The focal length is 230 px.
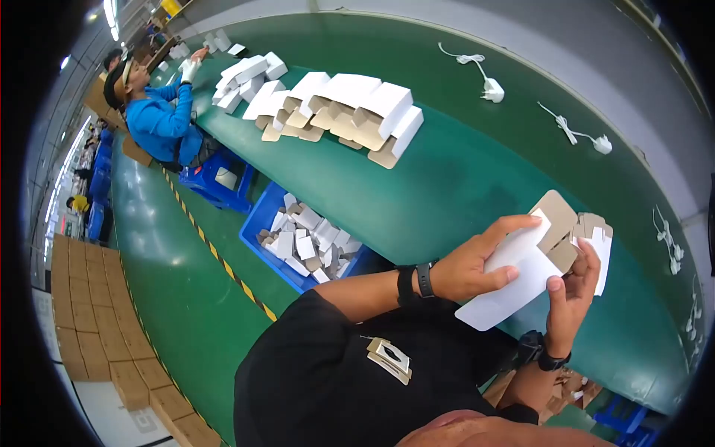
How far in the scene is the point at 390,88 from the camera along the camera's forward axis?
0.409 m

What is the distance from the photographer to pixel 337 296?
33.3 centimetres

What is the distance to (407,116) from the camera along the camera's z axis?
435 millimetres

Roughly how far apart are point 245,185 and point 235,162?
0.189m

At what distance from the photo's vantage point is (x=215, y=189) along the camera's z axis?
1118 millimetres

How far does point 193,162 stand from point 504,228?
4.440 ft

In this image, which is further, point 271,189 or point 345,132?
point 271,189

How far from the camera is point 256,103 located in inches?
20.60

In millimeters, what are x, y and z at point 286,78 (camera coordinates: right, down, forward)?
(-298, -469, 587)

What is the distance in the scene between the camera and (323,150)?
0.504 meters

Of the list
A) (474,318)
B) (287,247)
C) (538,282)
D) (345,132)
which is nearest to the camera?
(538,282)

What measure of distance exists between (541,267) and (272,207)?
3.687ft

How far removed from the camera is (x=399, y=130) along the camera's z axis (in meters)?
0.432

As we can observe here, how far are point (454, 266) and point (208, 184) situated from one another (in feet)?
4.479

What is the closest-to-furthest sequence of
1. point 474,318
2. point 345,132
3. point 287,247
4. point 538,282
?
point 538,282
point 474,318
point 345,132
point 287,247

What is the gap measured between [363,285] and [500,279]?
186mm

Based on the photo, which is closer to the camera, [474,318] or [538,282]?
[538,282]

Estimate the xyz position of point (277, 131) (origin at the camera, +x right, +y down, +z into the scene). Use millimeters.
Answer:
(-267, -246, 530)

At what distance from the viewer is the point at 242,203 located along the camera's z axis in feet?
4.275

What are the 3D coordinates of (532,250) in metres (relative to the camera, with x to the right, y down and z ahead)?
(0.163, 0.028, 0.202)

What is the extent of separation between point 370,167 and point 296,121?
22.1cm

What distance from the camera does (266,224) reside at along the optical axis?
1.076m

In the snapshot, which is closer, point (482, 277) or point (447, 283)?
point (482, 277)
